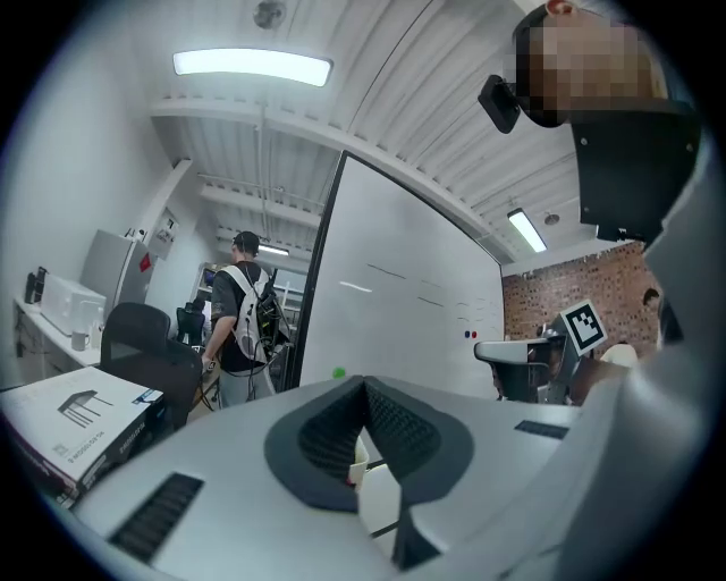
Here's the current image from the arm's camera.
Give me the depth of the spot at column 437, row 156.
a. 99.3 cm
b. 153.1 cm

b

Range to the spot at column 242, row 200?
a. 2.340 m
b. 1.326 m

a

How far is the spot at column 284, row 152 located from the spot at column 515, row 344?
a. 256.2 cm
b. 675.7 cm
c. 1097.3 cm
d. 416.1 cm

a

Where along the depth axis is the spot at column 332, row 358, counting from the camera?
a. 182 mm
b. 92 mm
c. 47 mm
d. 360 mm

d

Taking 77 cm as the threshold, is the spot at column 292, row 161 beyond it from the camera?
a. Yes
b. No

a

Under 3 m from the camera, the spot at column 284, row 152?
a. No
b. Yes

b

